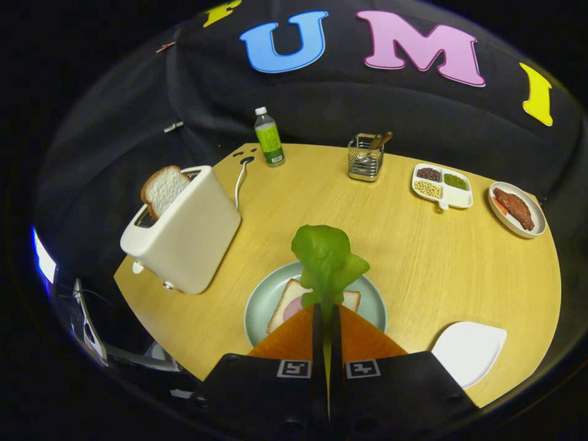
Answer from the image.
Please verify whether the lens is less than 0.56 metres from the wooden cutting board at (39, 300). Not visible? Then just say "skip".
skip
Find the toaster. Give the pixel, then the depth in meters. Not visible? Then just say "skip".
(186, 236), 0.29 metres
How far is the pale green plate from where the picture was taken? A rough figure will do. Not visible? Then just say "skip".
It's about 0.27 metres away.
